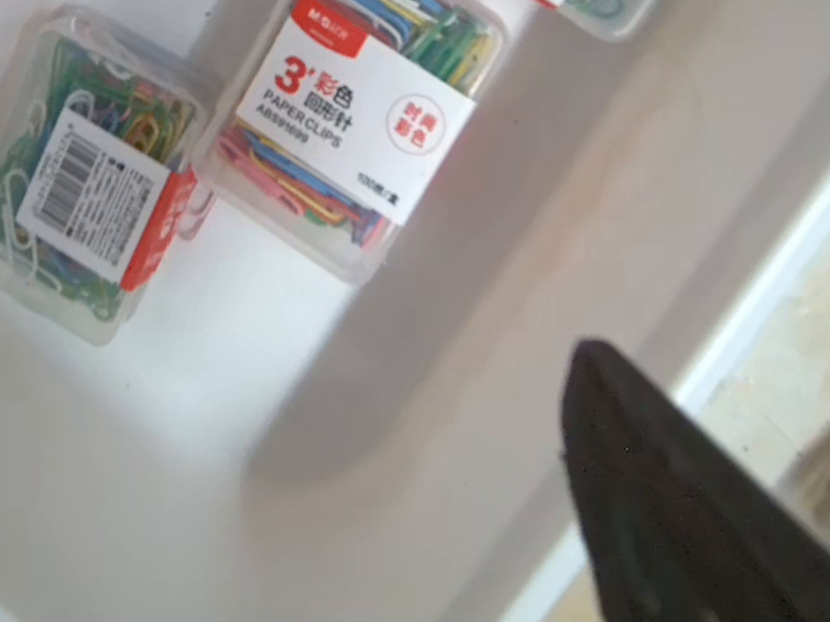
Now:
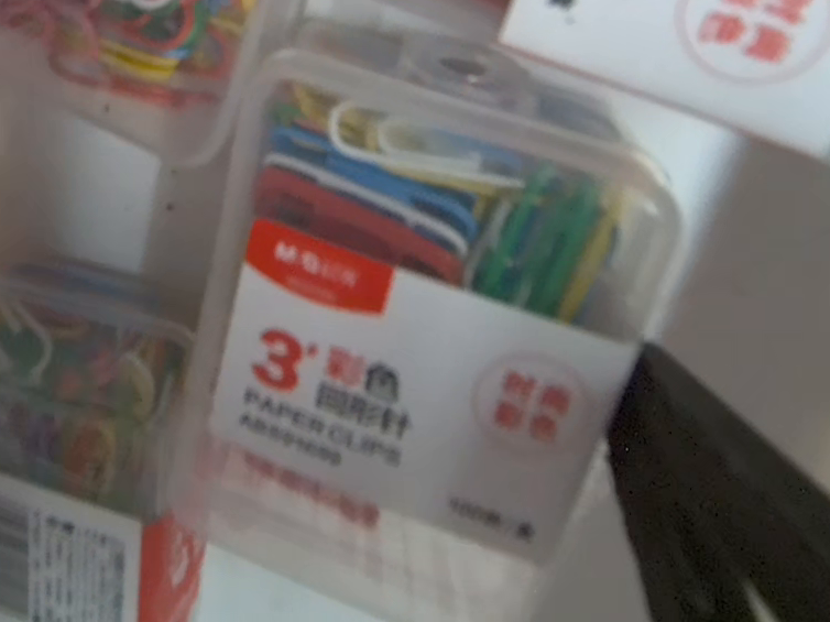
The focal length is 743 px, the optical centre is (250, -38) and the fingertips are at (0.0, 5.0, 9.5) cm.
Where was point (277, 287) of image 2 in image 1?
[303, 33]
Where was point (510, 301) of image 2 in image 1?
[421, 65]
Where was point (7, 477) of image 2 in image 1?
[94, 126]
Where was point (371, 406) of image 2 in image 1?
[333, 110]
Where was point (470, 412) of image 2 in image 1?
[384, 122]
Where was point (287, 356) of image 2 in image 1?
[297, 73]
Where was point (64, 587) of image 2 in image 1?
[99, 209]
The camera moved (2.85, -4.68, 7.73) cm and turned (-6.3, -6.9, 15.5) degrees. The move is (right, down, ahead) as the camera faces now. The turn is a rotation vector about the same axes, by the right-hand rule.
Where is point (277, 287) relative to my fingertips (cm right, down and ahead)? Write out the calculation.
Same point in image 1: (303, 33)
Lens distortion: small
Corrected for the turn = (303, 33) rotated by (6.3, 6.9, -15.5) degrees = (399, -77)
Disparity in y = -77 - 287 = -364 px
Pixels from centre = -77 - (-38) = -39 px
Depth = (focal length * move down - pixels from centre * move ahead) / disparity = (743 * (-4.68) - (-39) * 7.73) / (-364) = (-3477.24 - (-301.47)) / (-364) = -3175.77 / (-364) = 8.7 cm
Right of the camera ≈ 0.3 cm
Down from the camera ≈ 3.6 cm
From the fingertips = (right, down, depth) - fingertips = (0.3, 3.6, 8.7) - (0.0, 5.0, 9.5) = (0.3, -1.4, -0.8) cm
Would the fingertips close on that exact spot? maybe
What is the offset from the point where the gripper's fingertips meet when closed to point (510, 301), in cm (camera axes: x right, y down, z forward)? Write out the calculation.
Same point in image 1: (421, 65)
Lens distortion: small
Corrected for the turn = (421, 65) rotated by (6.3, 6.9, -15.5) degrees = (527, -77)
Disparity in y = -77 - 301 = -378 px
Pixels from centre = -77 - (-38) = -39 px
Depth = (focal length * move down - pixels from centre * move ahead) / disparity = (743 * (-4.68) - (-39) * 7.73) / (-378) = (-3477.24 - (-301.47)) / (-378) = -3175.77 / (-378) = 8.4 cm
Right of the camera ≈ 2.9 cm
Down from the camera ≈ 3.6 cm
From the fingertips = (right, down, depth) - fingertips = (2.9, 3.6, 8.4) - (0.0, 5.0, 9.5) = (2.9, -1.4, -1.1) cm
Would the fingertips close on that exact spot? maybe
